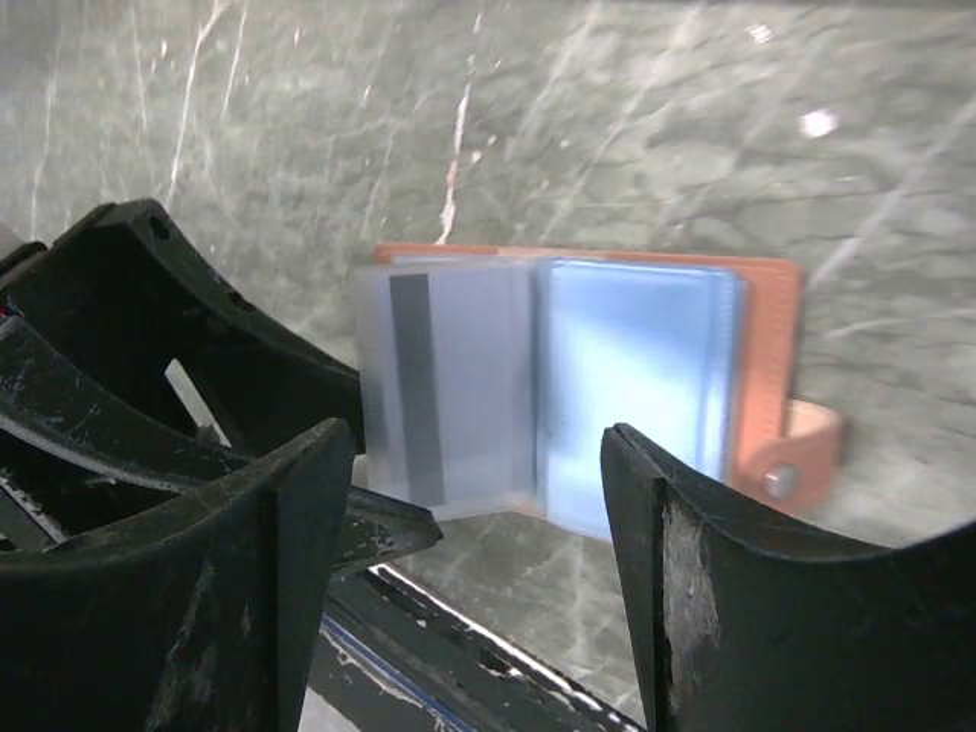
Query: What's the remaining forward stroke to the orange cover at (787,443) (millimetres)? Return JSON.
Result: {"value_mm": 14}
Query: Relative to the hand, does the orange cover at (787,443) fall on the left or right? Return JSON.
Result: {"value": "right"}
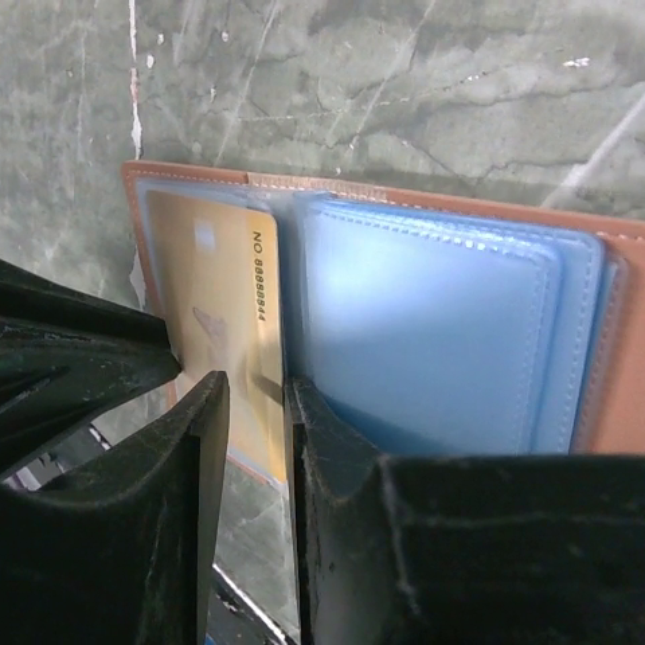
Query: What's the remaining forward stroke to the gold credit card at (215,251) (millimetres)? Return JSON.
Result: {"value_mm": 26}
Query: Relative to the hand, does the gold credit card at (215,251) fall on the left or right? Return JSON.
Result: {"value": "left"}
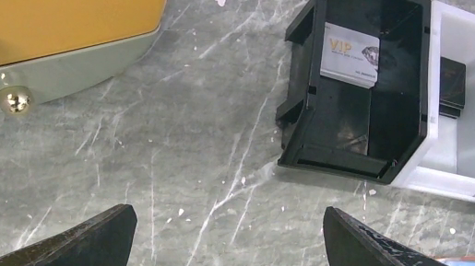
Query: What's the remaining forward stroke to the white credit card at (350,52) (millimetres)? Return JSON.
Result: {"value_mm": 272}
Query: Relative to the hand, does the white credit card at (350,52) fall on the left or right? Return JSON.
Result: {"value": "right"}
